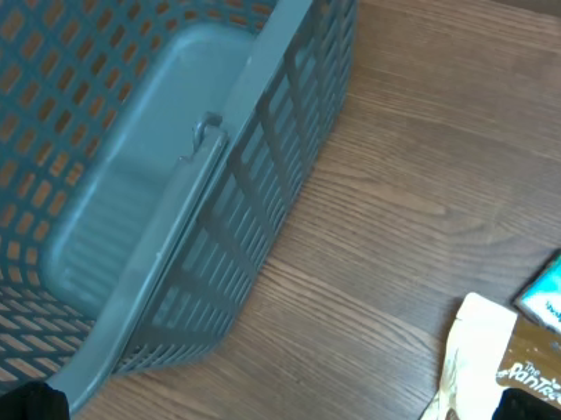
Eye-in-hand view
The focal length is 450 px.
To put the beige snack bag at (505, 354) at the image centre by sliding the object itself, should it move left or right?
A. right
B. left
B
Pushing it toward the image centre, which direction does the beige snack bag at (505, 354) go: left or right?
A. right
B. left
B
